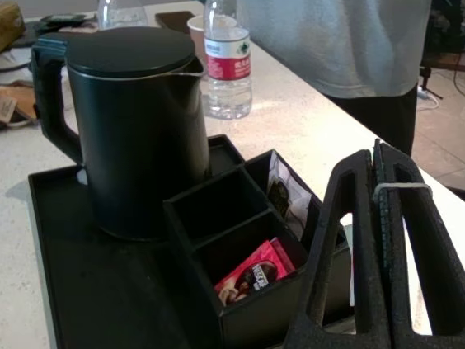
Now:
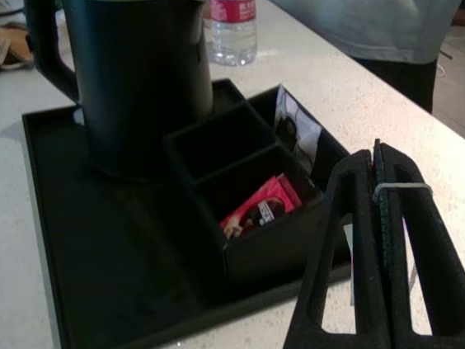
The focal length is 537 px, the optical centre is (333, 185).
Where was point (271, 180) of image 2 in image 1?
[264, 244]
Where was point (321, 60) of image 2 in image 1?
[313, 112]
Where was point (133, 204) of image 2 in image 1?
[134, 264]
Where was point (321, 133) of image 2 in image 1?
[311, 199]
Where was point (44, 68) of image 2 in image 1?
[49, 133]
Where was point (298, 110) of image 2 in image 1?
[289, 175]
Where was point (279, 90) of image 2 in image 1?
[271, 155]
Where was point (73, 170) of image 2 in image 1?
[77, 230]
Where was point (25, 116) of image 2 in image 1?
[31, 176]
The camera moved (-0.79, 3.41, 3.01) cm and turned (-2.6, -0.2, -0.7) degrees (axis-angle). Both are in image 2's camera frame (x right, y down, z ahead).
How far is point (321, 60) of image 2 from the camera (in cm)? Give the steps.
Match in image 1: (313, 112)
Lens distortion: small
With the camera's turn undone = (313, 112) rotated by (2.6, 0.2, 0.7) degrees = (316, 87)
Disparity in y = 87 − 60 = 27 px
Pixels from centre = 87 − 185 = -98 px
Depth = (focal length × move down − pixels from centre × move ahead) / disparity = (537 × 3.41 − (-98) × 3.01) / 27 = (1831.17 − (-294.98)) / 27 = 2126.15 / 27 = 78.7 cm
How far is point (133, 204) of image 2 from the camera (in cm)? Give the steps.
Match in image 1: (134, 264)
Lens distortion: small
With the camera's turn undone = (134, 264) rotated by (2.6, 0.2, 0.7) degrees = (136, 237)
Disparity in y = 237 − 204 = 33 px
Pixels from centre = 237 − 185 = 52 px
Depth = (focal length × move down − pixels from centre × move ahead) / disparity = (537 × 3.41 − 52 × 3.01) / 33 = (1831.17 − 156.52) / 33 = 1674.65 / 33 = 50.7 cm
